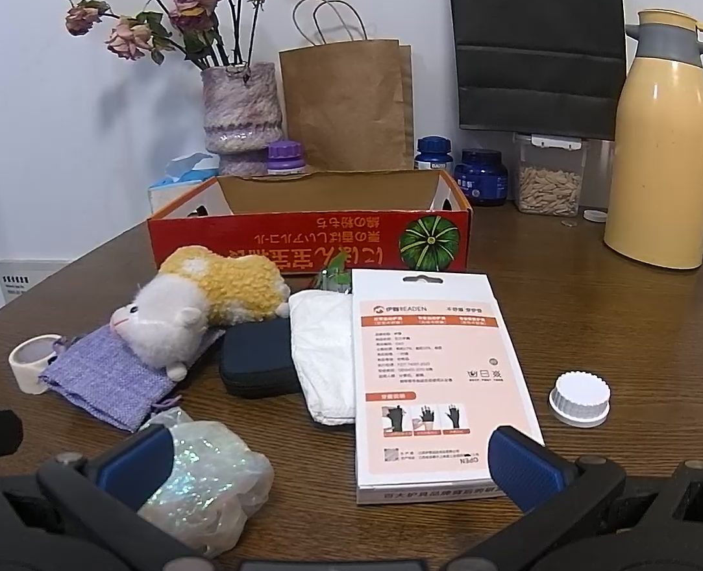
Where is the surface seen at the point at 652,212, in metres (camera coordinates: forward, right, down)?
(0.483, 0.352, -0.090)

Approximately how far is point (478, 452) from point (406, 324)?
3.62 inches

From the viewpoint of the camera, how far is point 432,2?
0.698 meters

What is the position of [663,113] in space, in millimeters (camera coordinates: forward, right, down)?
(442, 355, -201)

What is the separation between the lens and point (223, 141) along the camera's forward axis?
74.1cm

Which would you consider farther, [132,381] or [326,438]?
[132,381]

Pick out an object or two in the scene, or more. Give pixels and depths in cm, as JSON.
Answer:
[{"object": "white-and-orange glove package", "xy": [439, 379], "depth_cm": 25.1}, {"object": "yellow thermos jug", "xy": [666, 139], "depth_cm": 44.7}, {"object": "red cardboard box", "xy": [312, 237], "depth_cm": 46.4}, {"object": "white screw cap", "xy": [579, 399], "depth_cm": 26.5}]

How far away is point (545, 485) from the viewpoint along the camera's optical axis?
0.093 metres

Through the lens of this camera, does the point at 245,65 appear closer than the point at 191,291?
No

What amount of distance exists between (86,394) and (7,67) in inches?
44.29

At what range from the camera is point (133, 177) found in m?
0.953

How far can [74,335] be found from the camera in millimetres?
396

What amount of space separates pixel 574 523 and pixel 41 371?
359mm

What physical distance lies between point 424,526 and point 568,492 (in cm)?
15.1

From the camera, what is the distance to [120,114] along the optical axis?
0.898 m

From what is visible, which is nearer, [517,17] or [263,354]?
[263,354]

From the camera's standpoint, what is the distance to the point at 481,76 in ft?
2.078

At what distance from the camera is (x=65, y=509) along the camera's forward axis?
0.063 m
